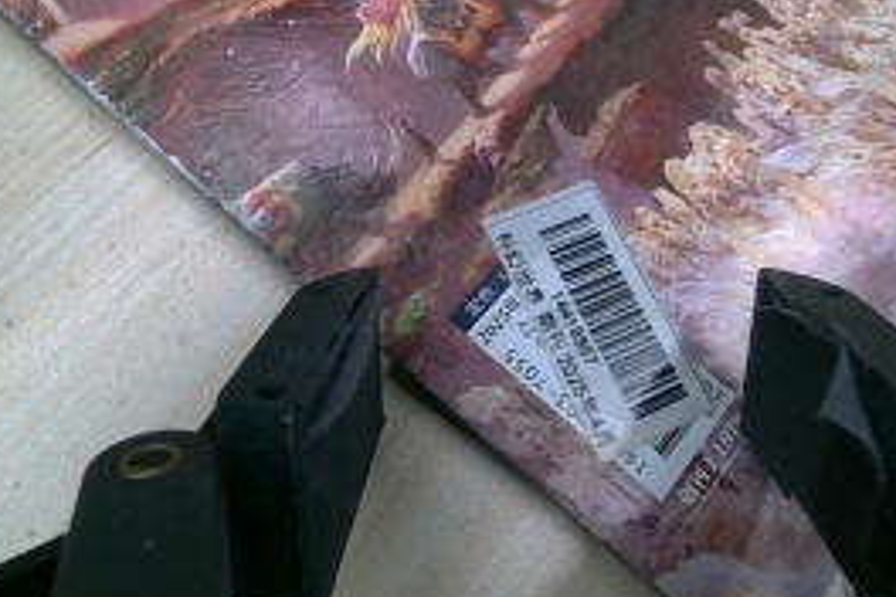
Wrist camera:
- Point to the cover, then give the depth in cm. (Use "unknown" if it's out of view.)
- <551, 89>, 13.0 centimeters
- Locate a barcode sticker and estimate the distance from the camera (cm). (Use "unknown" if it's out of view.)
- <592, 330>, 11.6 centimeters
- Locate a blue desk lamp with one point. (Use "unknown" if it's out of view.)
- unknown
